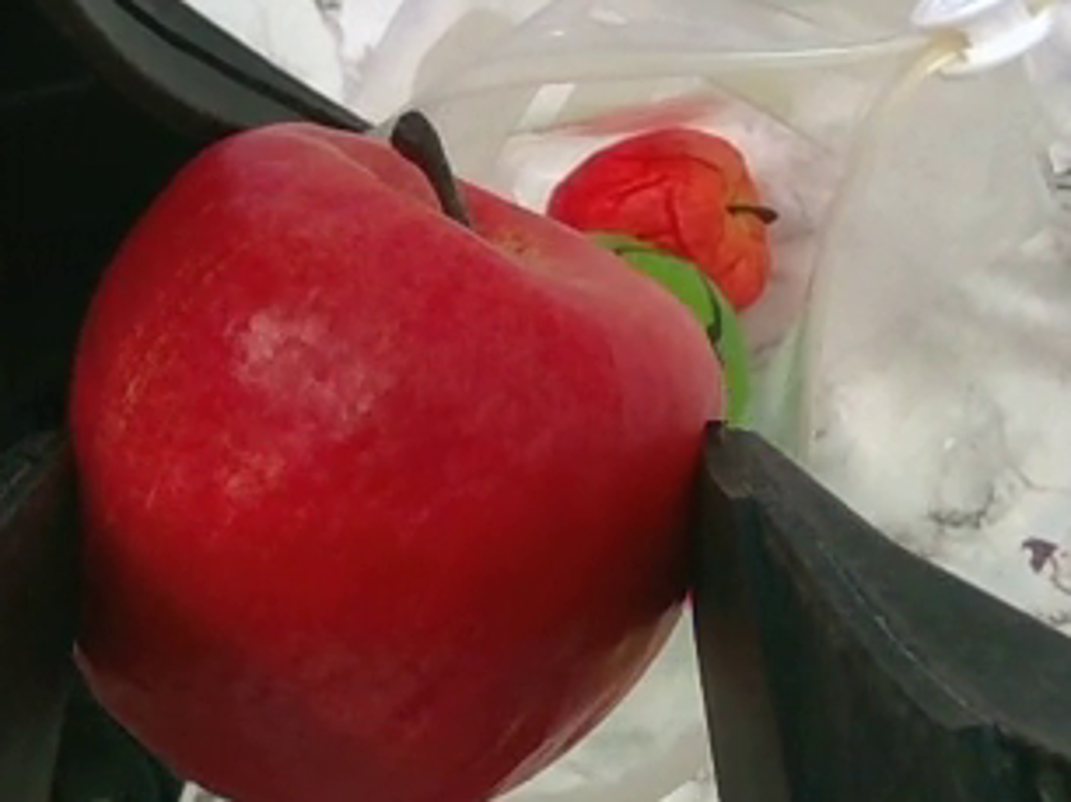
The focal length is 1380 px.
open gripper how much for the red apple @ 390,436? A rough figure will do.
Answer: Approx. 6 cm.
i need the depth for the red fruit @ 677,190
A rough figure will do.
Answer: Approx. 39 cm.
What distance is the red apple @ 390,436 from the camera at? A rough figure will do.
Answer: Approx. 12 cm.
